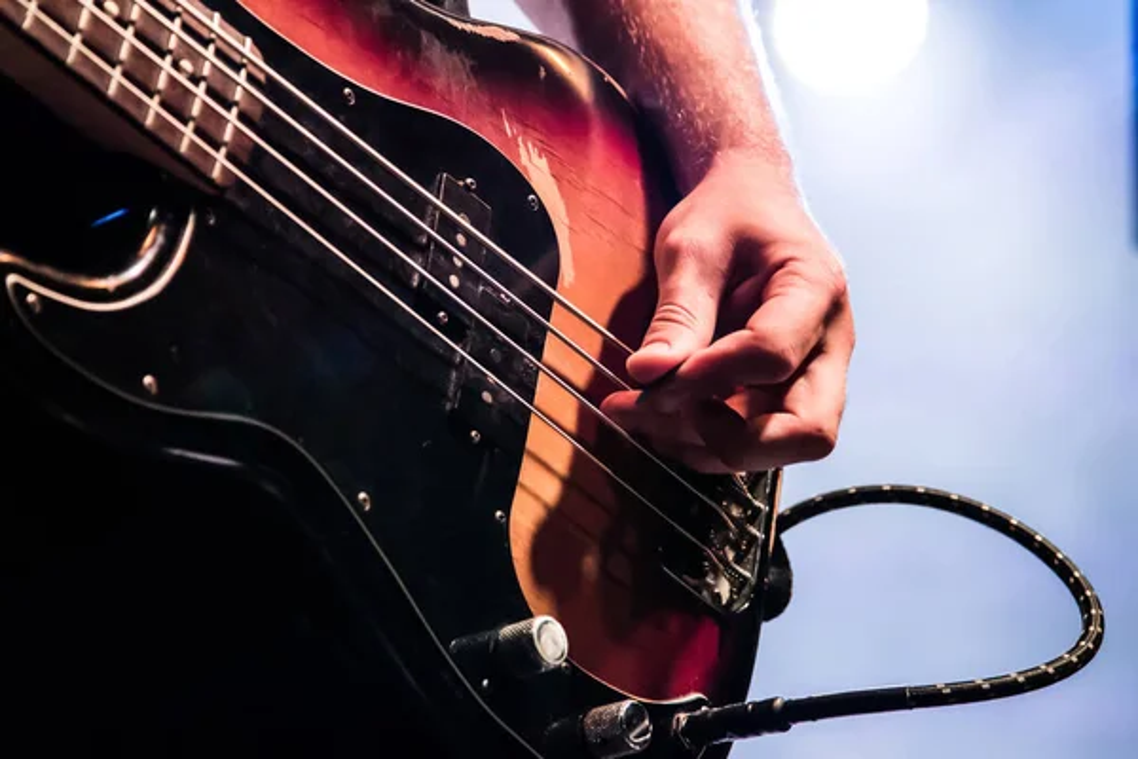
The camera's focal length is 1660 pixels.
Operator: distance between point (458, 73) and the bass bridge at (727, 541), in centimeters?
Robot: About 26.8 centimeters.
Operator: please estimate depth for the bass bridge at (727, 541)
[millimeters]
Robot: About 835 millimeters.
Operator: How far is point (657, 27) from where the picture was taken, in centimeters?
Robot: About 94.7 centimeters.
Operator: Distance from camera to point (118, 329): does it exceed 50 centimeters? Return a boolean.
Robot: True
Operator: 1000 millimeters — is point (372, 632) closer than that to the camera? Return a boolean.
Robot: True
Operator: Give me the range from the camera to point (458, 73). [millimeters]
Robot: About 771 millimeters.
